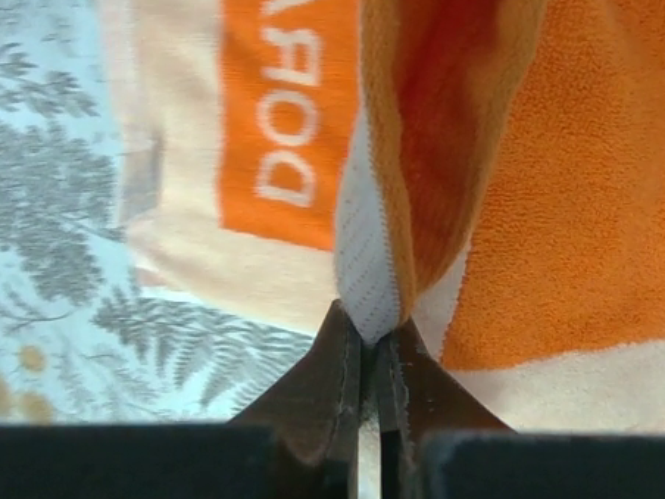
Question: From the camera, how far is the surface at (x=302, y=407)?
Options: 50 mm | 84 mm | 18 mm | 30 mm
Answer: 84 mm

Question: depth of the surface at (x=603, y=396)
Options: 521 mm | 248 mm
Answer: 248 mm

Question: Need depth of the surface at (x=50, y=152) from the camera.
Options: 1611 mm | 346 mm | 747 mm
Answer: 346 mm

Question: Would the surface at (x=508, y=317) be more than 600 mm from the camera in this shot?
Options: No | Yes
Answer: No

